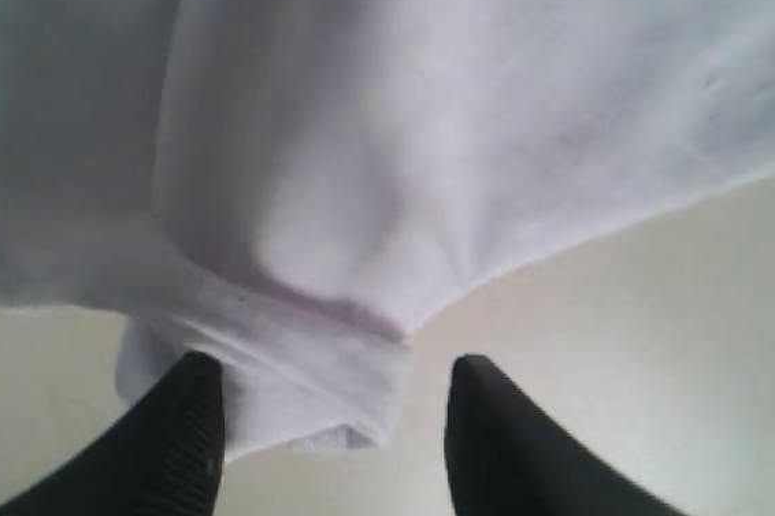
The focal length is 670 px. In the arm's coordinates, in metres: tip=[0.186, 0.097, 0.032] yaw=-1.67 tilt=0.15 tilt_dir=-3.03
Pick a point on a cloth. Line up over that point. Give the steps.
Cloth: pixel (259, 136)
Where the gripper would land: (337, 312)
Offset right in the image ~ -0.015 m
Offset up in the image ~ 0.039 m
Image right, in the arm's axes = (cos(yaw), sin(yaw)) = (cos(-1.67), sin(-1.67)) = (-0.099, -0.995)
Image up, in the arm's axes = (-sin(yaw), cos(yaw)) = (0.995, -0.099)
Move = offset right * image right + offset up * image up = -0.015 * (-0.099, -0.995) + 0.039 * (0.995, -0.099) = (0.040, 0.011) m
Goal = tip + move = (0.186, 0.097) + (0.040, 0.011) = (0.226, 0.108) m
Length of the move = sqrt(0.040**2 + 0.011**2) = 0.041 m
Lined up before the move (within 0.02 m)? 0.041 >= 0.02, so no
